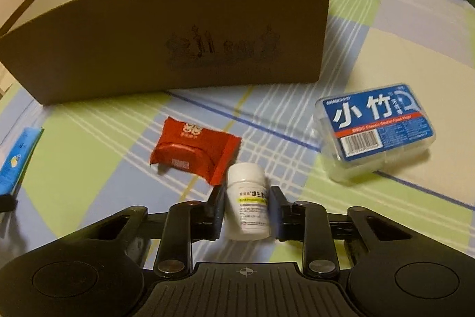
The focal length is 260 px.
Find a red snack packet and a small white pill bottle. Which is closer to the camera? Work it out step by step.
Red snack packet: at (203, 152), depth ≈ 18.2 cm
Small white pill bottle: at (245, 219), depth ≈ 12.4 cm
Depths: 12.4 < 18.2
Closer: small white pill bottle
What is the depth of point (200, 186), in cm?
18.8
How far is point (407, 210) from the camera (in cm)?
15.6
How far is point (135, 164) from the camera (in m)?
0.204
